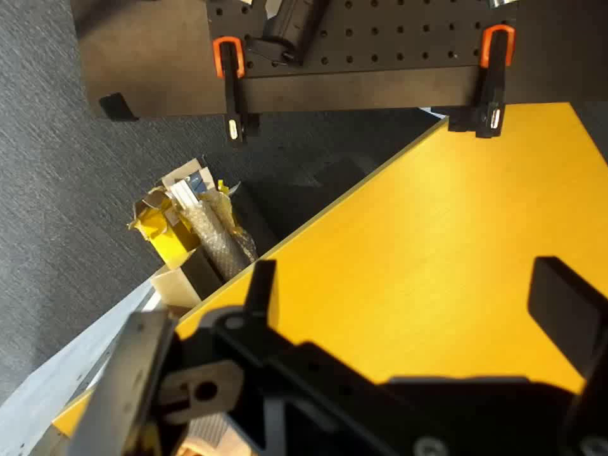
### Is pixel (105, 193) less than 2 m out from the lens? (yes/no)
yes

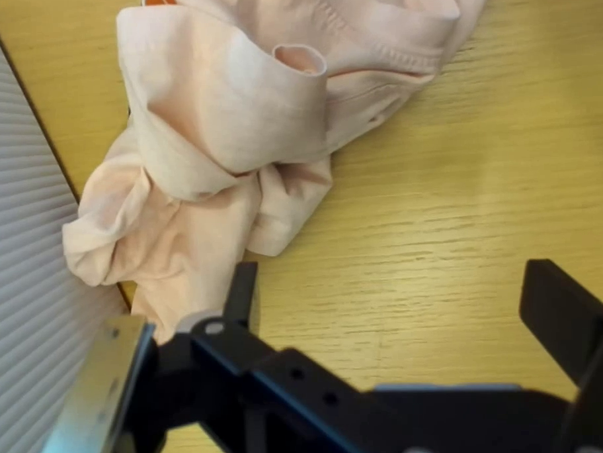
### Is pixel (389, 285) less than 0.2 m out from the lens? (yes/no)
no

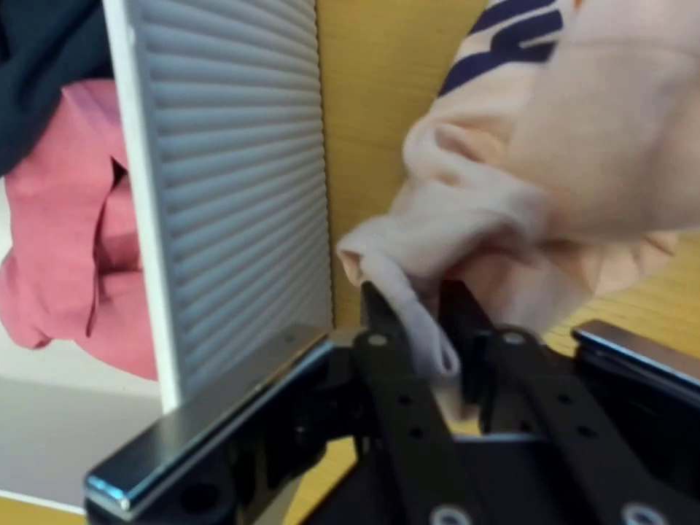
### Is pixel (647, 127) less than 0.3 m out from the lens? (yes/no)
yes

